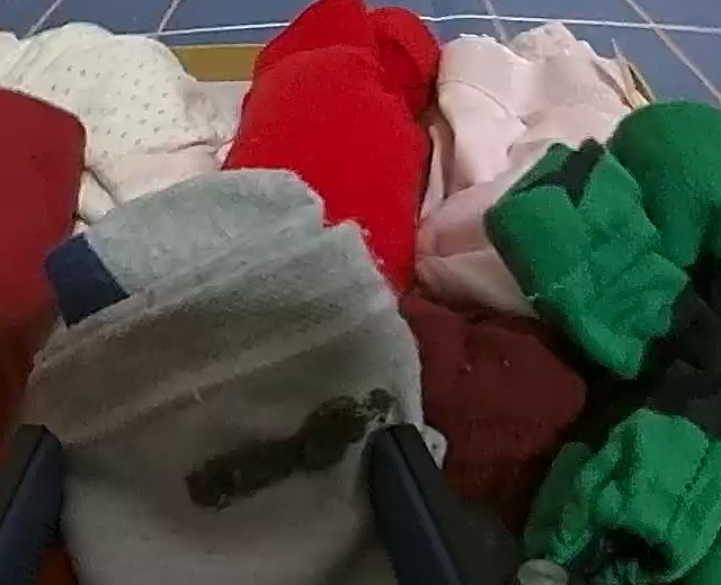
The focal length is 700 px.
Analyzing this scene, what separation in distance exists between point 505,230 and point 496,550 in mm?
50

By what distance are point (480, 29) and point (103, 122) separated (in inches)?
8.48

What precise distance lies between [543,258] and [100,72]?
0.15 meters

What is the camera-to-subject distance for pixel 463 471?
4.43 inches

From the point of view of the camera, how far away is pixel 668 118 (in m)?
0.12

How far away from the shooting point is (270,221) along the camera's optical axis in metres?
0.12

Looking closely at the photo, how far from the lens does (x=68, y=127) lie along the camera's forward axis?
0.556 feet

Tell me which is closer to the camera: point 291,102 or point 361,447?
point 361,447

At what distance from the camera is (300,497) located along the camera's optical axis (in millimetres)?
110

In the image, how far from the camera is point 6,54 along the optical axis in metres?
0.21

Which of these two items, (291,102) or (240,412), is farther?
(291,102)

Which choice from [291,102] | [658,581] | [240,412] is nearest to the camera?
[658,581]

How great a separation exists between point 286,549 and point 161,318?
0.144ft

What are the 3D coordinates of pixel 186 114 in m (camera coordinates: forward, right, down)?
(0.201, -0.052, -0.054)

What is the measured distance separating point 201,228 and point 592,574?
0.09 meters

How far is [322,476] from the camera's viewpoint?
111mm

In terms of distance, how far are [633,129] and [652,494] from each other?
67 millimetres

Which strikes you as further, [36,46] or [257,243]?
[36,46]

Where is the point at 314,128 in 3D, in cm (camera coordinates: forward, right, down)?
(17.3, -1.1, -4.1)

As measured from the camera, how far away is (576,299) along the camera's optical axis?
108 millimetres

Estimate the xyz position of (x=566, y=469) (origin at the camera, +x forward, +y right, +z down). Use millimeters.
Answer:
(97, 31, 26)

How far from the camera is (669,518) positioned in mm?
87

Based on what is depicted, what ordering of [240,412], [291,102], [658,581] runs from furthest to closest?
[291,102] > [240,412] > [658,581]
